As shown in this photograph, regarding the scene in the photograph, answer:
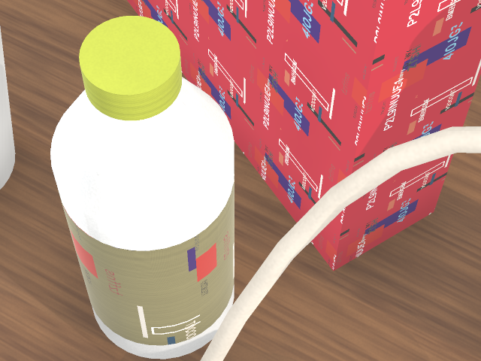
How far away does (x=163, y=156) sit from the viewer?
1.031 feet

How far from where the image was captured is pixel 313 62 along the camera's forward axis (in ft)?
1.17

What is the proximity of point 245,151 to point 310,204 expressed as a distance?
0.06m

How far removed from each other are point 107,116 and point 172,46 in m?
0.03

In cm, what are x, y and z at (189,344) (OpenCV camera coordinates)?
(-2.1, 6.8, 41.6)

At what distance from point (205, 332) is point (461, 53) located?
15.6cm

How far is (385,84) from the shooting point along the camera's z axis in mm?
334

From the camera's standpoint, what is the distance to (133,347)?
0.42 m

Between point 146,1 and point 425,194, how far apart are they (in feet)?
0.55

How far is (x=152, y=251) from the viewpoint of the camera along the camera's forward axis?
33.9 cm

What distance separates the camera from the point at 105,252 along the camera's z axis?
34.5cm

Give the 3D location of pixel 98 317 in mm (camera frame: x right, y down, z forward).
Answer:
(-59, 57, 417)

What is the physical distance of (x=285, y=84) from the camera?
390 millimetres

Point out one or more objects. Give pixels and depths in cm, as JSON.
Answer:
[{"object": "bottle", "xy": [148, 192], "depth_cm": 31.9}]

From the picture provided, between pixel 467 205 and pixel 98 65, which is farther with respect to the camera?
pixel 467 205

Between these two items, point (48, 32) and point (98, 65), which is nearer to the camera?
point (98, 65)

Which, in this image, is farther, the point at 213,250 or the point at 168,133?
the point at 213,250

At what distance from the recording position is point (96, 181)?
0.32 metres
